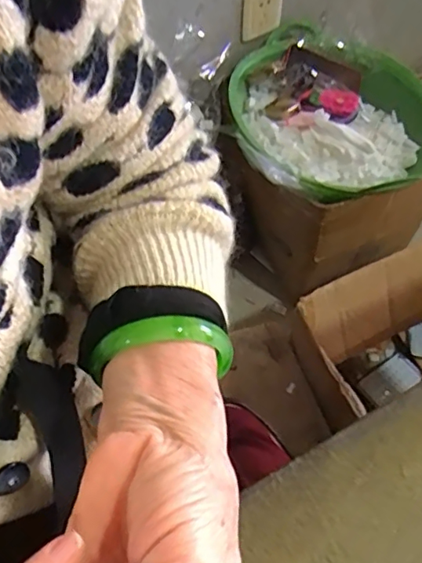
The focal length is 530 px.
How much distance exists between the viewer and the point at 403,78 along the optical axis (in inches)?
40.76

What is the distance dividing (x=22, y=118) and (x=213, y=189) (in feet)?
0.517

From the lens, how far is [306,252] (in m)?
0.994

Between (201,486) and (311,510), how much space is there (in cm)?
10.8

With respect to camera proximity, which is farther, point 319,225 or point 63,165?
point 319,225

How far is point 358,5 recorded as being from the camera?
1.005m

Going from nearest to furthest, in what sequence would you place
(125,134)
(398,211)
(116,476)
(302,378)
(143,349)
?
(116,476) → (143,349) → (125,134) → (302,378) → (398,211)

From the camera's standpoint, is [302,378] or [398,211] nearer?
[302,378]

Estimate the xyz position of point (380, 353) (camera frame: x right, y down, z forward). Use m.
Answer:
(0.339, 0.144, 1.070)

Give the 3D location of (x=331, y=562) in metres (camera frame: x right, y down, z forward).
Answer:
(0.059, 0.138, 0.263)

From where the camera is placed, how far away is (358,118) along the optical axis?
3.361 feet

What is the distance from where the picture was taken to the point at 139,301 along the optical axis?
0.871 feet

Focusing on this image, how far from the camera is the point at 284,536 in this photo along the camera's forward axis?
0.881ft

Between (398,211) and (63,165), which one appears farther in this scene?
(398,211)

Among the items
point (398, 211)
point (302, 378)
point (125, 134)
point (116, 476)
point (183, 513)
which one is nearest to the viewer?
point (183, 513)

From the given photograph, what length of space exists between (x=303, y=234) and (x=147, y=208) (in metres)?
0.687

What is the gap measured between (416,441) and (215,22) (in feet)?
2.733

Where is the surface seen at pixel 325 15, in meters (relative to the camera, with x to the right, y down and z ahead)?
(0.222, -0.515, 1.029)

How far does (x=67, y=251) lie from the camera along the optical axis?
360 mm

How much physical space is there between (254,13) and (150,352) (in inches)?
35.06

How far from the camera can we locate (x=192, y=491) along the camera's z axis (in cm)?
18.8

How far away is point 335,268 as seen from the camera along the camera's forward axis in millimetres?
1013
